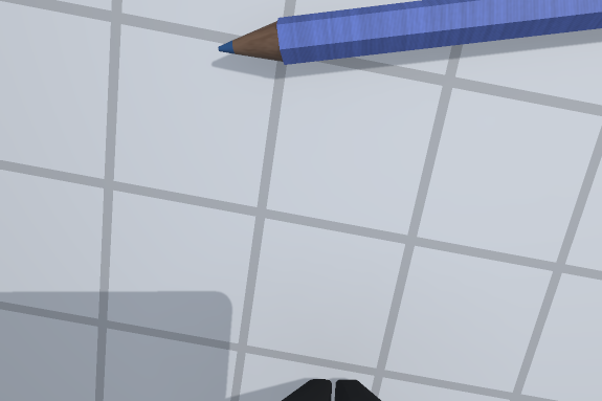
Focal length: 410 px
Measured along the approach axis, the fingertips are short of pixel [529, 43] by 0.5 cm.
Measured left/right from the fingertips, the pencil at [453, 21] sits 2.3 cm to the right.
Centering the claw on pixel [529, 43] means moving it 4.1 cm to the right and 8.0 cm up.
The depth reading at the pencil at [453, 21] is 7.7 cm.
